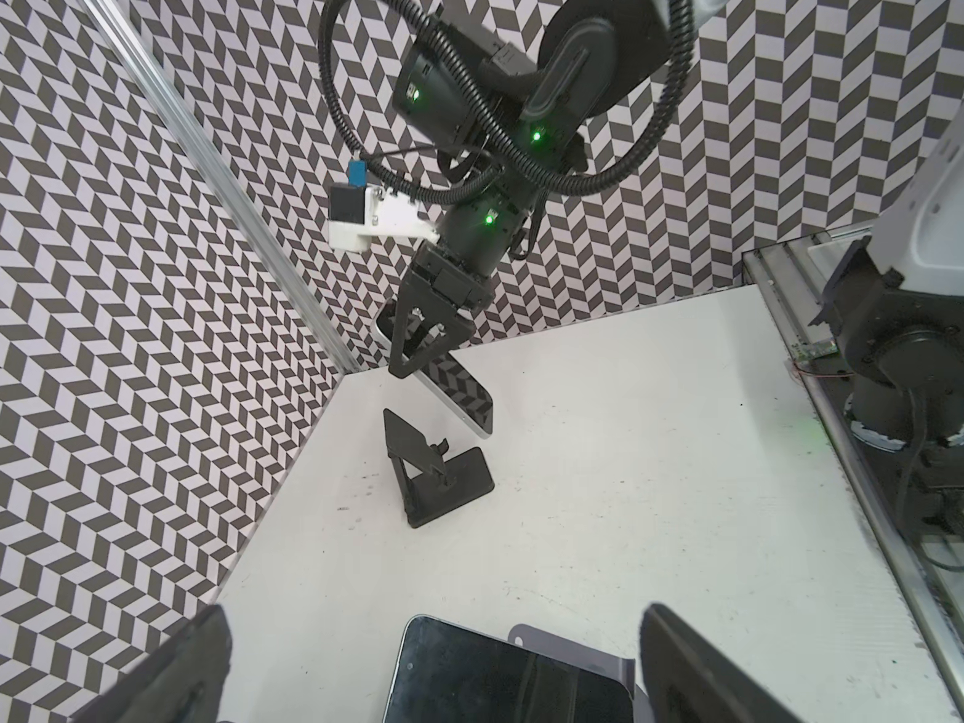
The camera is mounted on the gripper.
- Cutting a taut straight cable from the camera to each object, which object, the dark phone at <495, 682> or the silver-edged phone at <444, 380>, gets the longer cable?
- The silver-edged phone.
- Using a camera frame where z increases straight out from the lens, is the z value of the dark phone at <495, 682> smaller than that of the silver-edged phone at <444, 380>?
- Yes.
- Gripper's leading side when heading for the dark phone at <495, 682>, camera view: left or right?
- Right.
